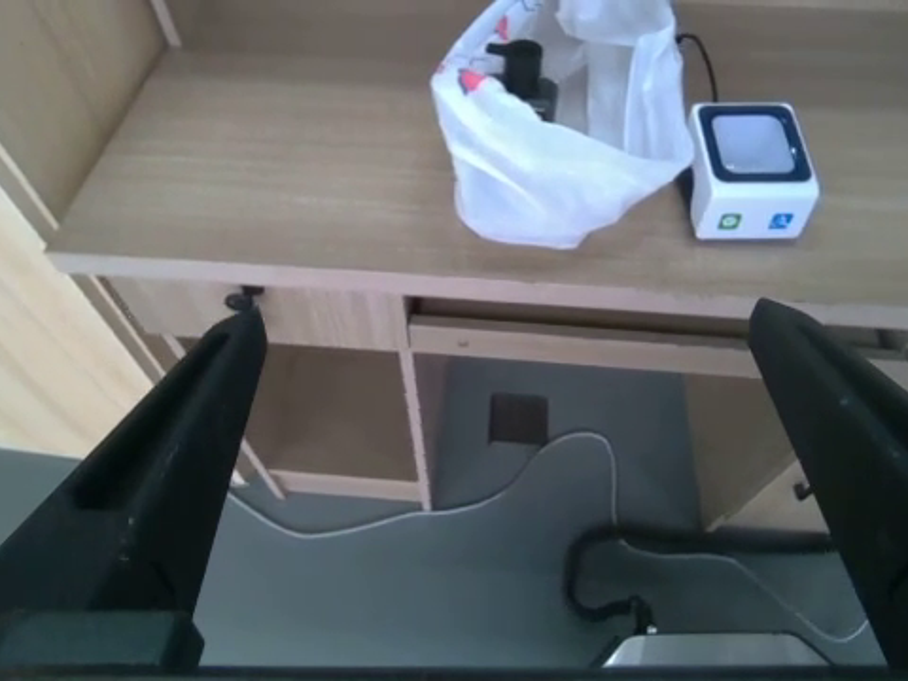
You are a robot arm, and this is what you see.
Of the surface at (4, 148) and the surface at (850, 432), the surface at (850, 432) is higher.
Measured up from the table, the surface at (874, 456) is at 0.33 metres.
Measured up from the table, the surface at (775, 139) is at 0.06 metres.
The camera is 0.42 metres above the table.
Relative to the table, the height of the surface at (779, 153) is 0.06 metres.
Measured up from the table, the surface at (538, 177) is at 0.08 metres.
